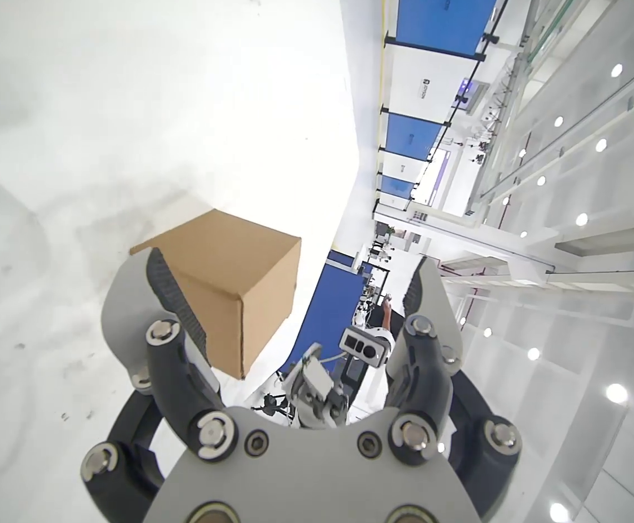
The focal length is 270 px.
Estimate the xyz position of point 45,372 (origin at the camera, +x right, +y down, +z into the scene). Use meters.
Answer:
(-0.146, 0.060, 0.131)

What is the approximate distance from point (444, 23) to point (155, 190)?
361.6cm

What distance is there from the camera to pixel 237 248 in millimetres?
180

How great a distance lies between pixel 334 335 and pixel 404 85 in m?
3.653

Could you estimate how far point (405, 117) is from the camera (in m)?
4.028

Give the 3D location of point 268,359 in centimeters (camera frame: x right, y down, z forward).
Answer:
(-10.3, 20.7, 56.1)

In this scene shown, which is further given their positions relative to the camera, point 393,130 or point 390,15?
point 393,130

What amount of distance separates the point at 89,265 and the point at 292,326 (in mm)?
545

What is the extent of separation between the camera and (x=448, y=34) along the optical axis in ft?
8.597

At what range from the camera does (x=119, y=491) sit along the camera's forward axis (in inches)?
2.35

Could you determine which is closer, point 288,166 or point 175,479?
point 175,479

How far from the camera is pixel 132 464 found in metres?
0.068

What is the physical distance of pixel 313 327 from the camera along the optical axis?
51.28 inches

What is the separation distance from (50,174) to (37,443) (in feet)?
0.506

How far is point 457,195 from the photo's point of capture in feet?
22.004

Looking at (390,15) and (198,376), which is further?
(390,15)

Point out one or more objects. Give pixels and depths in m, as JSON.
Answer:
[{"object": "carton", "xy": [231, 285], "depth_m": 0.149}]

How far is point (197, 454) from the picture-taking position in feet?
0.185
